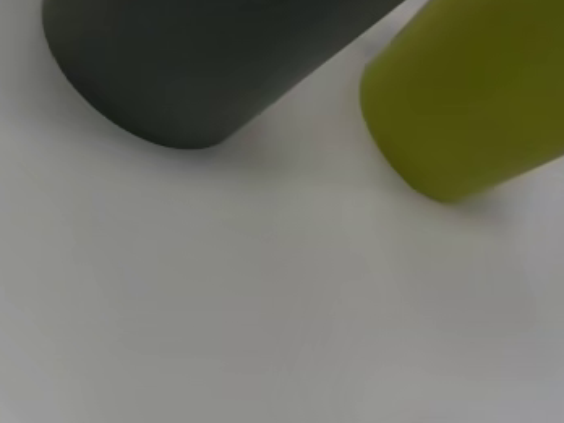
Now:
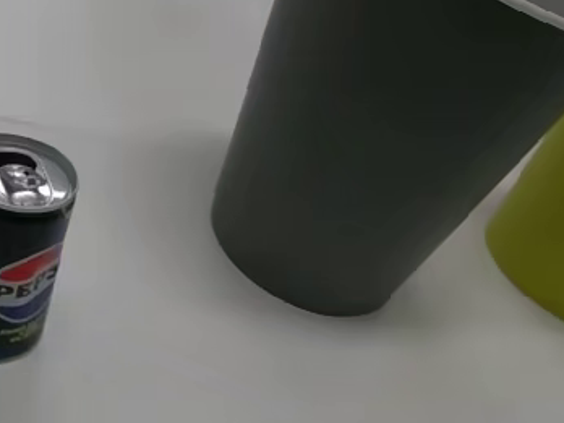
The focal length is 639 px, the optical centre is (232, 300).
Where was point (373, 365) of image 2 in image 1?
[196, 208]
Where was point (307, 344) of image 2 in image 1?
[127, 176]
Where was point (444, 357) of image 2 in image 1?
[276, 208]
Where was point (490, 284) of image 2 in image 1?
[349, 134]
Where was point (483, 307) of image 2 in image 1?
[334, 159]
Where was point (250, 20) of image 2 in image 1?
out of view
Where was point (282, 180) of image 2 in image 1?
out of view
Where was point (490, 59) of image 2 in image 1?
out of view
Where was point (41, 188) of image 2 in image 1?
out of view
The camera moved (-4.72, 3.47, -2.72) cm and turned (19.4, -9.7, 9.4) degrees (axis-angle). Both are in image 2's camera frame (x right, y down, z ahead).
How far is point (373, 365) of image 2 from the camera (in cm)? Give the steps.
In image 1: (196, 208)
Lens distortion: small
Without the rotation = (196, 208) rotated by (-19.4, 9.7, -9.4) degrees = (309, 424)
Shift in x = 309 - 373 = -64 px
Pixels from centre = 309 - 232 = 77 px
Depth = (focal length * move right - pixels from centre * move ahead) / shift = (639 * (-4.72) - 77 * (-2.72)) / (-64) = (-3016.08 - (-209.44)) / (-64) = -2806.64 / (-64) = 43.9 cm
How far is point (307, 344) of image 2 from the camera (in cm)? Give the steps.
In image 1: (127, 176)
Lens distortion: small
Without the rotation = (127, 176) rotated by (-19.4, 9.7, -9.4) degrees = (236, 404)
Shift in x = 236 - 307 = -71 px
Pixels from centre = 236 - 232 = 4 px
Depth = (focal length * move right - pixels from centre * move ahead) / shift = (639 * (-4.72) - 4 * (-2.72)) / (-71) = (-3016.08 - (-10.88)) / (-71) = -3005.2 / (-71) = 42.3 cm
